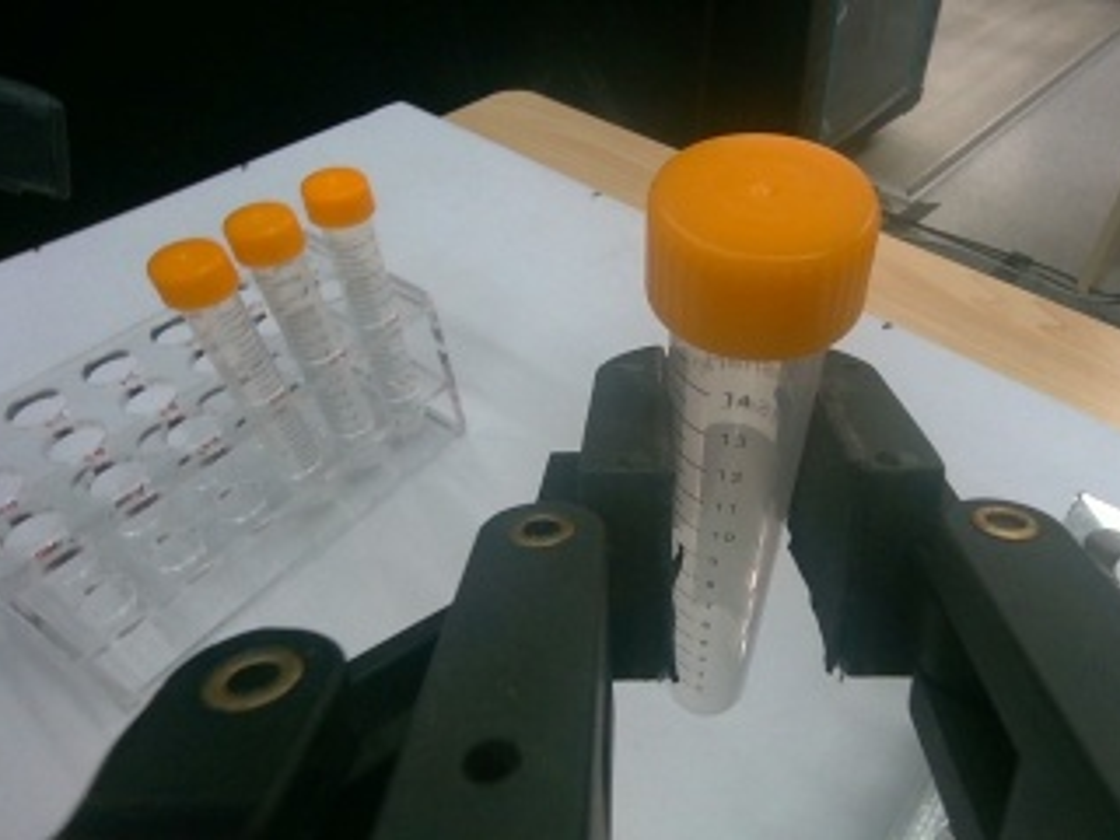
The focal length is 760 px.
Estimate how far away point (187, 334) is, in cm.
27.9
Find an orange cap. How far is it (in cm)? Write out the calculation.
Position in the image: (764, 215)
Edges: (649, 246), (873, 246)
Size in pixels = 873 − 649 = 224 px
Actual size ≈ 1.8 cm
Distance from the camera = focal length × actual size / size in pixels = 760 × 1.8 / 224 = 6.1 cm
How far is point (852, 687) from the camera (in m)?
0.253
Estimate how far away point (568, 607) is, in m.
0.061
